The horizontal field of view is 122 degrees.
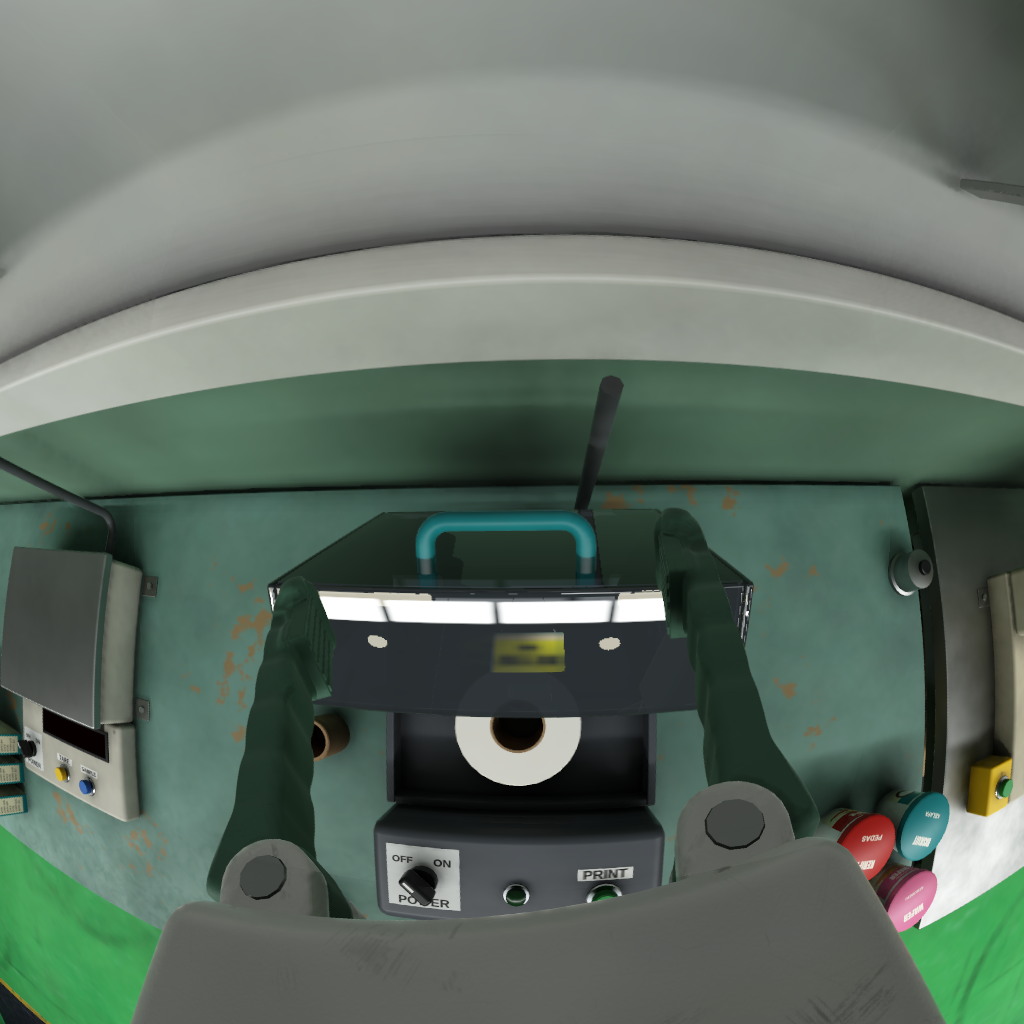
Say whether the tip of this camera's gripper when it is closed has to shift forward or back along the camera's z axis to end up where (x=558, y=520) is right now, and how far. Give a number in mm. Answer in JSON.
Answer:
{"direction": "forward", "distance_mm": 53}

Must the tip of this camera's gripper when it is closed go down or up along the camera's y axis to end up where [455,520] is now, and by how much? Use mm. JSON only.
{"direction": "up", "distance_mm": 22}

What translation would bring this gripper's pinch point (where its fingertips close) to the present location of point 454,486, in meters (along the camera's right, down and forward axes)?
(-0.063, -0.058, 0.423)

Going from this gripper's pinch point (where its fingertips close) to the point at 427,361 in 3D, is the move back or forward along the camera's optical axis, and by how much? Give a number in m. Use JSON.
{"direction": "forward", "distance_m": 0.094}

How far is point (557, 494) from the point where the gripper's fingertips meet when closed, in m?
0.40

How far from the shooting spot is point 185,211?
0.600ft

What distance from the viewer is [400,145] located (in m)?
0.17

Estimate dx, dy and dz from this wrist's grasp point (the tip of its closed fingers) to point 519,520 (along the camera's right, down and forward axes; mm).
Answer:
(13, -22, 54)

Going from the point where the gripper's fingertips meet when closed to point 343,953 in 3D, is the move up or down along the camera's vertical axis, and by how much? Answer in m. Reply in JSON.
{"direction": "down", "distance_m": 0.027}

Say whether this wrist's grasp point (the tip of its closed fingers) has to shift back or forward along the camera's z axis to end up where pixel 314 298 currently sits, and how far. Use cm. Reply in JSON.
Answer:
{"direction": "forward", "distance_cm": 3.7}

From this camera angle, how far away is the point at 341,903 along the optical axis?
6.3 centimetres

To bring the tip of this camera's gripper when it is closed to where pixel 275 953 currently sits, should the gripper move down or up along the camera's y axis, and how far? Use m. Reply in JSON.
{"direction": "down", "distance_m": 0.029}

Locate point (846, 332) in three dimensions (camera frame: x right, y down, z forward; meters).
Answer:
(0.192, -0.103, 0.217)

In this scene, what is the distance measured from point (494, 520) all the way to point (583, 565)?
0.159ft

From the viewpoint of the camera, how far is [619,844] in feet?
1.00

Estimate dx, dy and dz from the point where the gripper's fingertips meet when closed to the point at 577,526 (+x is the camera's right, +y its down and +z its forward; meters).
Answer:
(0.040, -0.019, 0.053)

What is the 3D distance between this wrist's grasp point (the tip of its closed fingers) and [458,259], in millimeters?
154

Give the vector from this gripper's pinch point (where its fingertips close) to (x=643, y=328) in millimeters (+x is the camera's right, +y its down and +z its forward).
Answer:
(79, -123, 62)

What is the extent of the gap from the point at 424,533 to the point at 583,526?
0.08 metres

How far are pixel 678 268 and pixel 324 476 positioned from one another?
1.578 ft
